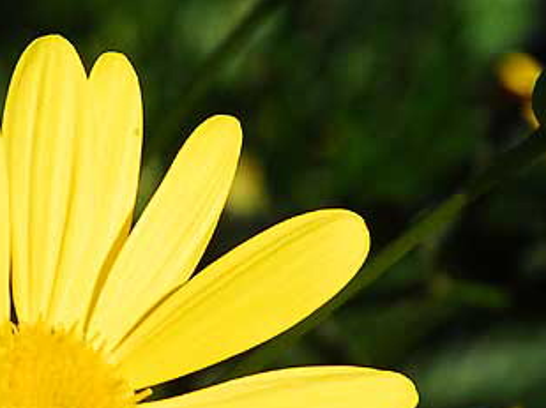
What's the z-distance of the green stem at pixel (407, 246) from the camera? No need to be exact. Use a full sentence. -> The range from the camera to the green stem at pixel (407, 246) is 8in.
